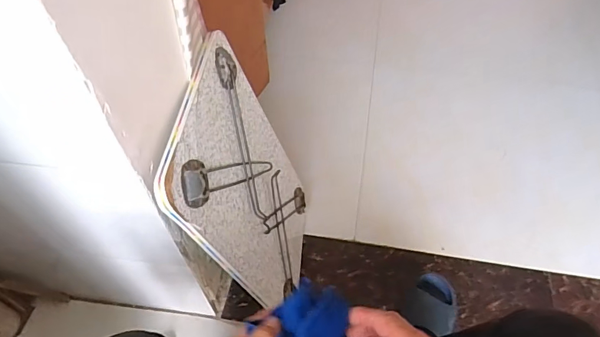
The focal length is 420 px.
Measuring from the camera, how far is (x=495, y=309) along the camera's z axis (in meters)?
1.023

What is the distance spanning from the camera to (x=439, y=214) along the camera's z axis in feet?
4.246

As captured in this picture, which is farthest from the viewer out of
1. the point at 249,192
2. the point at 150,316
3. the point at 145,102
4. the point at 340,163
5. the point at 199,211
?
the point at 340,163

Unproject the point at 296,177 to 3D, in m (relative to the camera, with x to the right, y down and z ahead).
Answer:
(-0.010, 0.025, 1.151)

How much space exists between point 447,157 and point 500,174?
0.533 feet

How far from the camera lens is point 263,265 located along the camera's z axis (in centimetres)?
87.1

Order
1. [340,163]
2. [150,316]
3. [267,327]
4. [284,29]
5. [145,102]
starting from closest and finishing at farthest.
[267,327]
[145,102]
[150,316]
[340,163]
[284,29]

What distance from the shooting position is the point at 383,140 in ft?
4.443

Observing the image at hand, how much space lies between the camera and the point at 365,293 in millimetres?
1100

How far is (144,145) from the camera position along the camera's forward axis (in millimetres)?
593

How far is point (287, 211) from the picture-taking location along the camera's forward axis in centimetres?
107.3

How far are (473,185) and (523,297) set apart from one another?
1.142 ft

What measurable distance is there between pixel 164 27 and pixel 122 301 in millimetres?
751

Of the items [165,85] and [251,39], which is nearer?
[165,85]

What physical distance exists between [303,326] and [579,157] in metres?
1.191

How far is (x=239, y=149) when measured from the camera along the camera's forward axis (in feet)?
2.651

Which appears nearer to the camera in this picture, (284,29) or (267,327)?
(267,327)

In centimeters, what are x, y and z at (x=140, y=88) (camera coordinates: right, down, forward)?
(-21.5, -10.8, 56.6)

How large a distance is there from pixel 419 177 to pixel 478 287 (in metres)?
0.389

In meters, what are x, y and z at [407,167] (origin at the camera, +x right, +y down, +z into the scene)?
(0.339, -0.003, 1.328)

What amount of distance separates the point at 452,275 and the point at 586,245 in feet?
1.748

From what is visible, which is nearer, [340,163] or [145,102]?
[145,102]

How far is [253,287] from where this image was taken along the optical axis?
0.811 m
